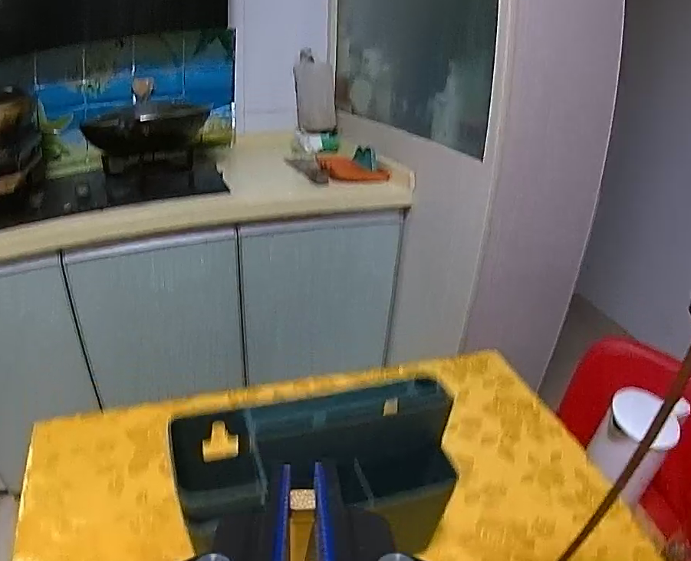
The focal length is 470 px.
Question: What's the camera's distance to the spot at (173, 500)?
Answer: around 42 centimeters

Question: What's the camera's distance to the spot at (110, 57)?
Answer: around 114 centimeters

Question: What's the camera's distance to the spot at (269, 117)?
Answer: around 143 centimeters

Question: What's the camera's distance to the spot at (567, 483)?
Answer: around 47 centimeters

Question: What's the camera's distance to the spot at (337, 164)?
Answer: around 114 centimeters

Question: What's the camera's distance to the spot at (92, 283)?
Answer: around 87 centimeters

